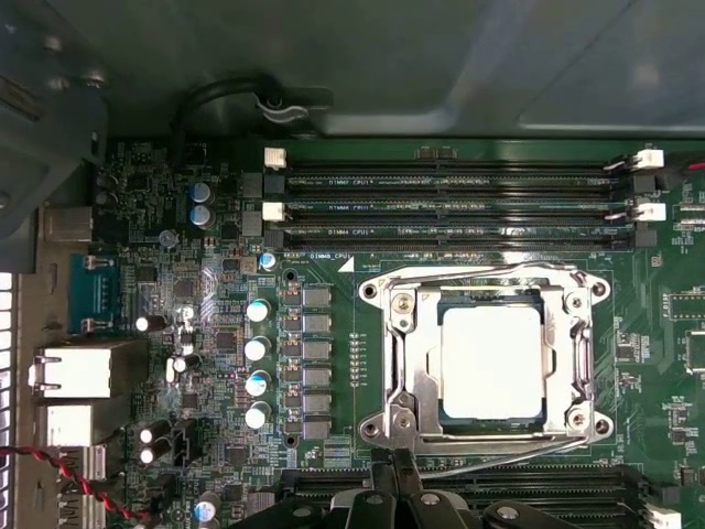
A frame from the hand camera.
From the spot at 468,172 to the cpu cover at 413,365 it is 81 mm.
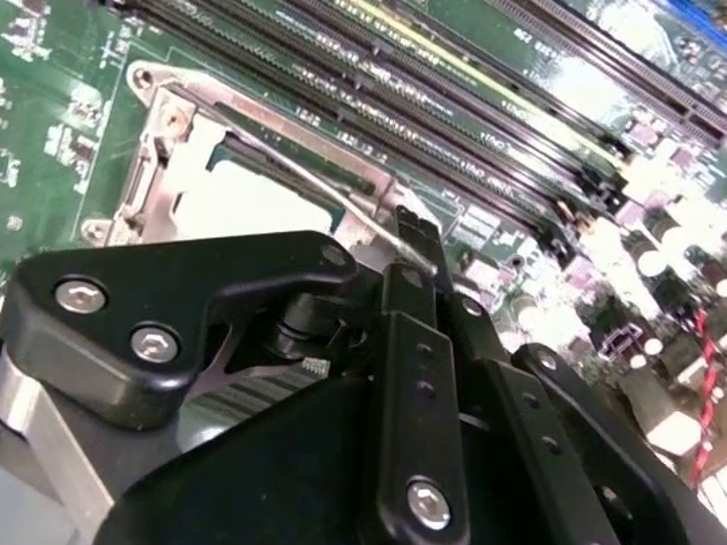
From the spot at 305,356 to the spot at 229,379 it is 16 mm.
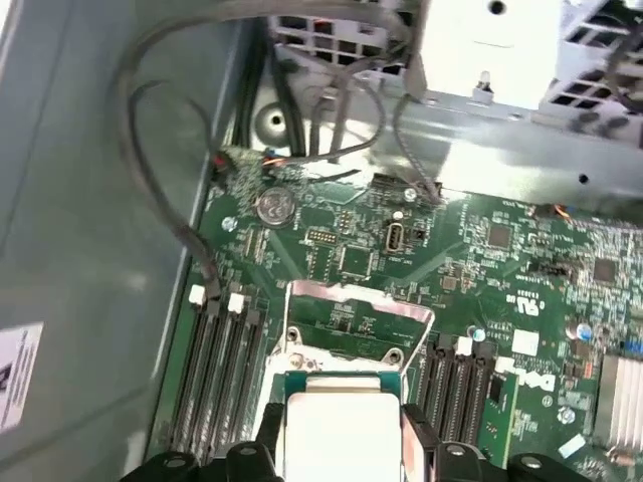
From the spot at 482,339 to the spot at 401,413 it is 84 mm.
